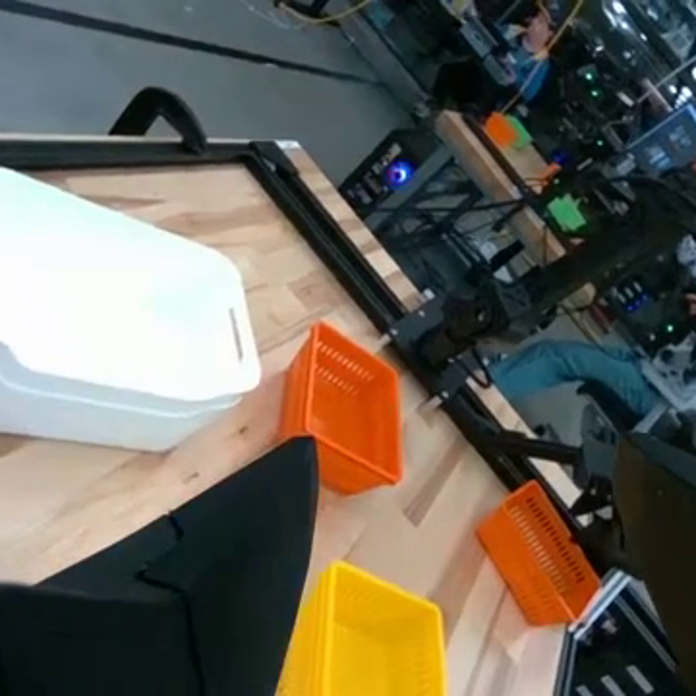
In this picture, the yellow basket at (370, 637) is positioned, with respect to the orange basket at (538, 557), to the left.
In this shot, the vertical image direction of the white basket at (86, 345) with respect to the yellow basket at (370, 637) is up.
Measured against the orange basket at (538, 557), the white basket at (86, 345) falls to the left in the image.
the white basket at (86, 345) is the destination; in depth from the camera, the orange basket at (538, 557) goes closer
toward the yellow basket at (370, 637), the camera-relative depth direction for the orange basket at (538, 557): closer
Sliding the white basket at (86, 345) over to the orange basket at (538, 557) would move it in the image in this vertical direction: down.
